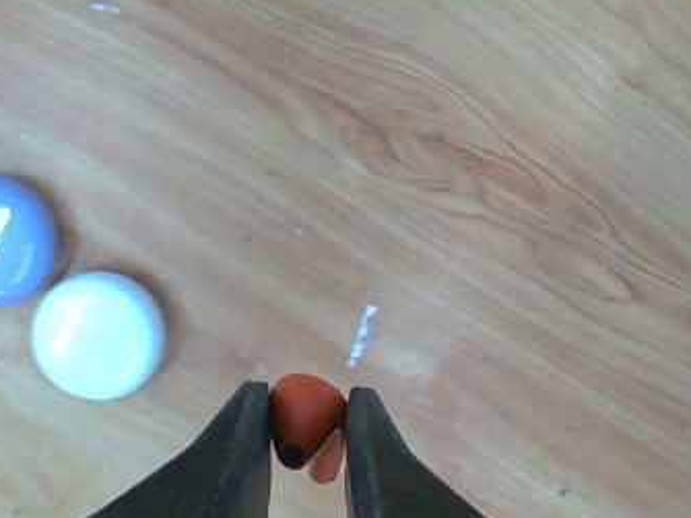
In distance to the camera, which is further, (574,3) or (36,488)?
(36,488)

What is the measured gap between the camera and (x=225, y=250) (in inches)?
12.33

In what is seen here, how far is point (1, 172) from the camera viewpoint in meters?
0.308

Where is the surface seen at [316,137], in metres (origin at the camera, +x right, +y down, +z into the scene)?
(-0.011, -0.046, 0.308)

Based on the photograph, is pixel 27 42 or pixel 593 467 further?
pixel 593 467

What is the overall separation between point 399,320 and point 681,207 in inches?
4.68

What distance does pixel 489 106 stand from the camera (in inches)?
12.10

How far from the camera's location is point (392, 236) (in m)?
0.314

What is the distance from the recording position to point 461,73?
306mm

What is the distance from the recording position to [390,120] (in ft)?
1.009

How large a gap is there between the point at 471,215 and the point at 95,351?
0.152 metres

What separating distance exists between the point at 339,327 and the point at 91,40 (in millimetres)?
143

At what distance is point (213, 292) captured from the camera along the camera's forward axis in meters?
0.315

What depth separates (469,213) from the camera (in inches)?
12.32

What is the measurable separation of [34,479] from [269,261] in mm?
134

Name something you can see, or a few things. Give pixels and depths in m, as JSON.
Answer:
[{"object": "red-orange earbud", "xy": [304, 405], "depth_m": 0.134}]

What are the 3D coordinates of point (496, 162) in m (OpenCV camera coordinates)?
(0.058, -0.037, 0.310)
